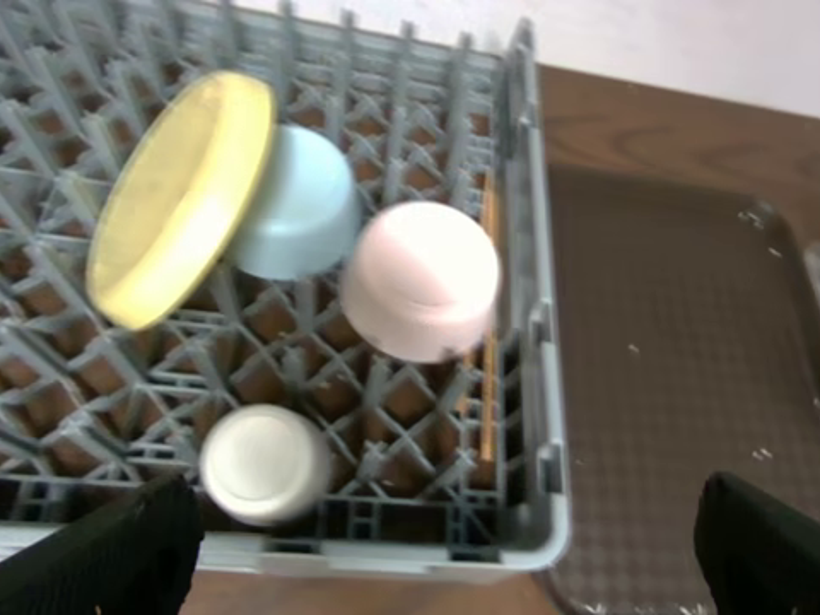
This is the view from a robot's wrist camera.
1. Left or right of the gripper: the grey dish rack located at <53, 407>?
Left.
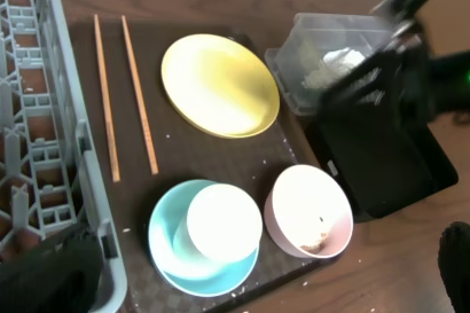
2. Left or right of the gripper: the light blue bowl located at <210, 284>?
Left.
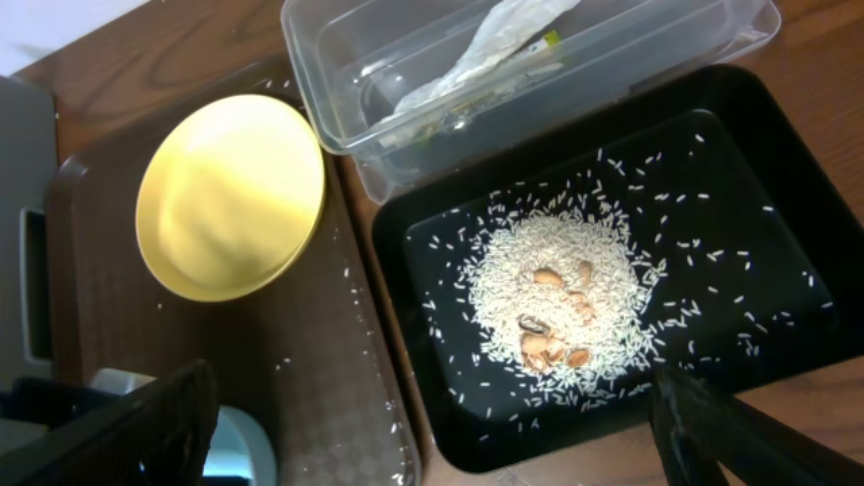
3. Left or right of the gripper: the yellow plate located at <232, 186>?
Left.
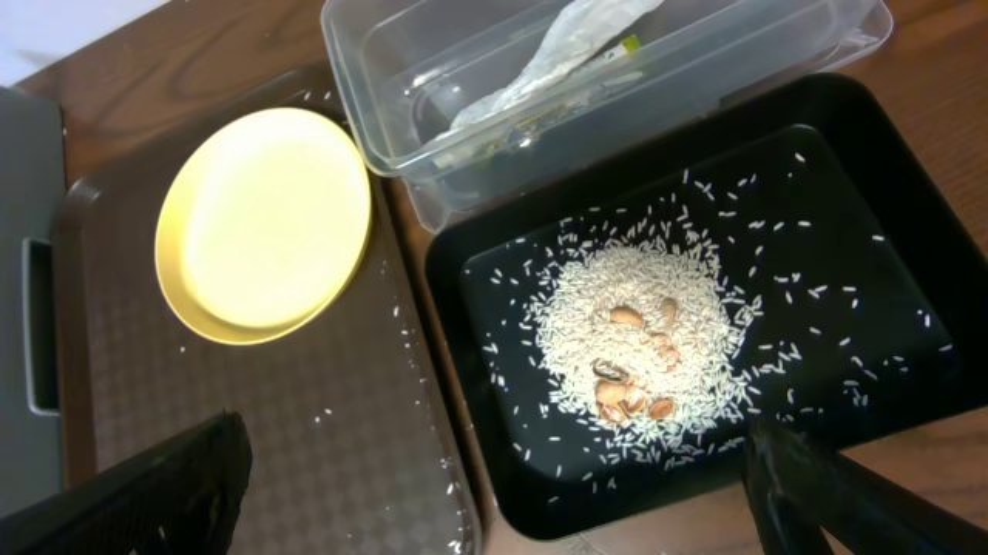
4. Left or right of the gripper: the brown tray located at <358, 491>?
Left.
